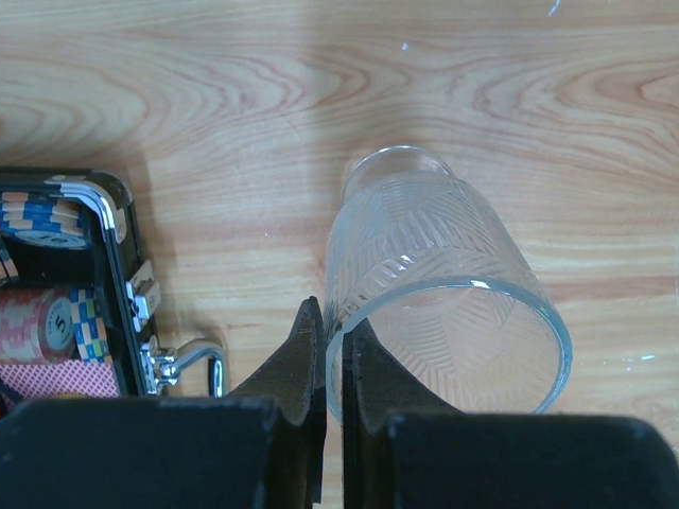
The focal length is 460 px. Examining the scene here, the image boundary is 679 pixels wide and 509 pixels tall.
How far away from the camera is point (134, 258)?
0.711ft

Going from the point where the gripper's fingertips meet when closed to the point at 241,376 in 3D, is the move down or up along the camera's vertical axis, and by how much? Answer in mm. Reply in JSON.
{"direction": "down", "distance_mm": 57}

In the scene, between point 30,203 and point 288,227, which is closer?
point 30,203

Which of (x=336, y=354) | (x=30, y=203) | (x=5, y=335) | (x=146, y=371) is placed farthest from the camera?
(x=146, y=371)

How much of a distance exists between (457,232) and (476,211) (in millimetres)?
19

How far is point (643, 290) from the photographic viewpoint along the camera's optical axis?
10.28 inches

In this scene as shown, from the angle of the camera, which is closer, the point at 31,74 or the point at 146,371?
the point at 31,74

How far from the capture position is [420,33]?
0.196 metres

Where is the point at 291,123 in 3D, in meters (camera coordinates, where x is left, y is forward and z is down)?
(0.022, 0.213, -0.061)

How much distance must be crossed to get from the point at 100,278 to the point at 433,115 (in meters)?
0.169

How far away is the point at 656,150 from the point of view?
8.78 inches

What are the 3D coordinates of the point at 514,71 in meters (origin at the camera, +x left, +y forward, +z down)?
(-0.078, 0.204, -0.082)

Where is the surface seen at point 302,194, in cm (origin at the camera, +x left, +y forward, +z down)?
(1.8, 22.9, -3.0)

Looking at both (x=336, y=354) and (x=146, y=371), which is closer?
(x=336, y=354)

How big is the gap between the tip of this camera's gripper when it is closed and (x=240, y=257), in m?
0.110

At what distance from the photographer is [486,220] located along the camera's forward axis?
13.7cm

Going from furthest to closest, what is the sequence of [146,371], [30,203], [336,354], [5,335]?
[146,371], [5,335], [30,203], [336,354]

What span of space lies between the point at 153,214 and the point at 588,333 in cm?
25.8

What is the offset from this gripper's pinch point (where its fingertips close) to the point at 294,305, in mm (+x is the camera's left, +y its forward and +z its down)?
(24, 111, 10)

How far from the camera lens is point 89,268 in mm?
228

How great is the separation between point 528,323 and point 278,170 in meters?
0.139

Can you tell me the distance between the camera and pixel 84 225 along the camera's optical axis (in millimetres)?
195

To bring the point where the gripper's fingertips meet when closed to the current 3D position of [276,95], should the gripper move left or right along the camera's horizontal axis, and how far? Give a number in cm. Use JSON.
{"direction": "left", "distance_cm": 2.7}

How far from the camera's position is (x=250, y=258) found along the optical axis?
24.5 centimetres

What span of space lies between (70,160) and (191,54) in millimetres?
79

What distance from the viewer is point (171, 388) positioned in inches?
11.12
